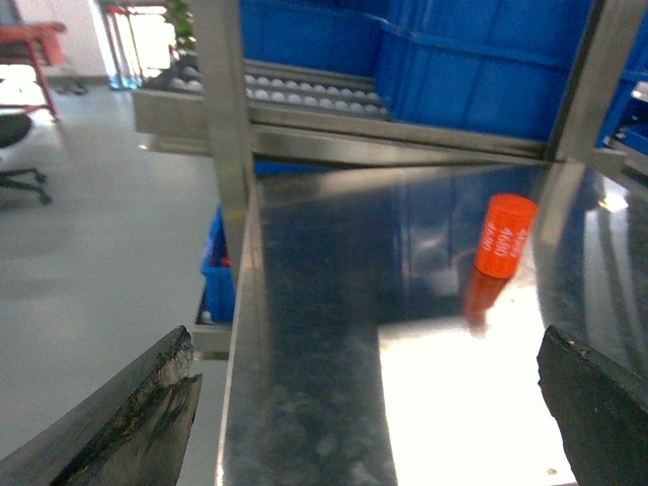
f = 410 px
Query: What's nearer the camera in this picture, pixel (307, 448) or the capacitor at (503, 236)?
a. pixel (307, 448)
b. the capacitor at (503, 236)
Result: a. pixel (307, 448)
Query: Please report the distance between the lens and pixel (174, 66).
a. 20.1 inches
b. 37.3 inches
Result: b. 37.3 inches
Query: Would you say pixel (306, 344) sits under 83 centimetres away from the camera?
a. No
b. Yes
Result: b. Yes
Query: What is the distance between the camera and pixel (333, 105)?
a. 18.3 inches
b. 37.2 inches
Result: b. 37.2 inches
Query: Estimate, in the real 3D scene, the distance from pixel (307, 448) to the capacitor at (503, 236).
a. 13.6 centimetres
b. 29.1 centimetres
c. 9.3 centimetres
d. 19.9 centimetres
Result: b. 29.1 centimetres
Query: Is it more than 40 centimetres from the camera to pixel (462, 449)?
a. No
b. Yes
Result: a. No
